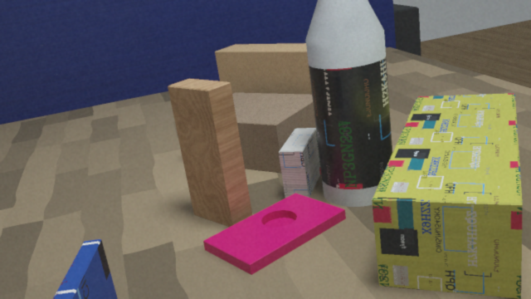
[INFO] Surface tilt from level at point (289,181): 90°
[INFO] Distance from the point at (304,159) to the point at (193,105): 103 mm
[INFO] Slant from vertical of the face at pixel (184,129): 0°
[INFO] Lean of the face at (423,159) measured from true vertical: 90°
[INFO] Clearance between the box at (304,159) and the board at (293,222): 3 mm
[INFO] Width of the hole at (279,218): 27 mm
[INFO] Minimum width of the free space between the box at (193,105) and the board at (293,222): 8 mm
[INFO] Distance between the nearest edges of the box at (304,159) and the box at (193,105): 37 mm
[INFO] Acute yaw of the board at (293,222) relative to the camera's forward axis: 52°
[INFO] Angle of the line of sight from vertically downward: 70°
